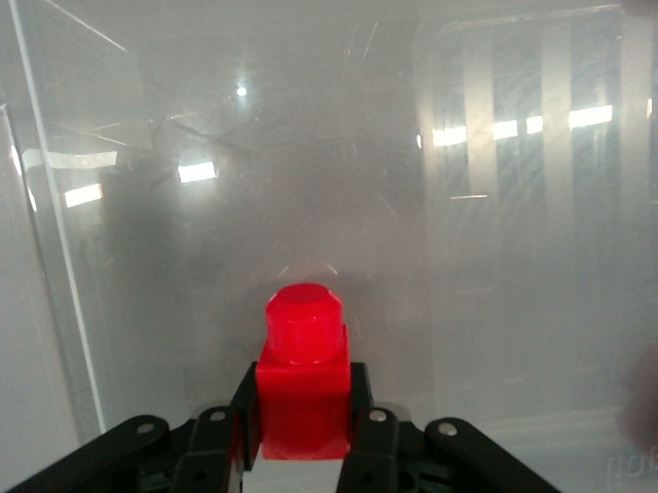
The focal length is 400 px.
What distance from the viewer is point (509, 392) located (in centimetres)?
17.0

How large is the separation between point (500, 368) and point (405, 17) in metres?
0.143

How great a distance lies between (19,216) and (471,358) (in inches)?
7.53

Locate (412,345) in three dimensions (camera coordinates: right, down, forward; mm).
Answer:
(33, 39, 166)

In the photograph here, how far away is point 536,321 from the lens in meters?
0.164

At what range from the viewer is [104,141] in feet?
0.489

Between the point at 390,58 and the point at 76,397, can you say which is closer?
the point at 390,58

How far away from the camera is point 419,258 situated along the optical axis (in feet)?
0.520

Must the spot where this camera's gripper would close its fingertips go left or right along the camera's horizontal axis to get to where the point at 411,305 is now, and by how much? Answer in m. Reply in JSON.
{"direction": "right", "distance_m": 0.043}

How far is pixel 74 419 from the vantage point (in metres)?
0.172

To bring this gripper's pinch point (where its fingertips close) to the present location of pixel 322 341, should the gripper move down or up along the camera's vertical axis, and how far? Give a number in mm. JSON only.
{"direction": "up", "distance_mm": 32}

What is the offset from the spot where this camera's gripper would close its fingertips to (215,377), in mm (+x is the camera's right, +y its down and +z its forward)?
(-39, -9, 4)

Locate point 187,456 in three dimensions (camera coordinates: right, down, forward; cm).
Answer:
(-3.4, 4.8, 9.2)

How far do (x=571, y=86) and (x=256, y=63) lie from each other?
11.6cm

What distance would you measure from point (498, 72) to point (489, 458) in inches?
5.04

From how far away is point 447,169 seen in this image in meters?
0.152

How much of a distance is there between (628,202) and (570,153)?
1.25 inches

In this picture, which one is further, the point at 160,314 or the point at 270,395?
the point at 160,314

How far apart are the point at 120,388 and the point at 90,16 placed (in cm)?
14.5

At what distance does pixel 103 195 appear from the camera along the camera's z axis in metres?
0.153

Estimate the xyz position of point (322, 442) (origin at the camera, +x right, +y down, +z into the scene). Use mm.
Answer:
(-3, 64, 134)

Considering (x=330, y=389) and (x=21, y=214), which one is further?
(x=21, y=214)

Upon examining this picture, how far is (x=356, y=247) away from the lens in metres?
0.157

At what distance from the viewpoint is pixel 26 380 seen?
0.554 ft

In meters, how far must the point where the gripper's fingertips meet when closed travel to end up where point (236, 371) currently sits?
0.032
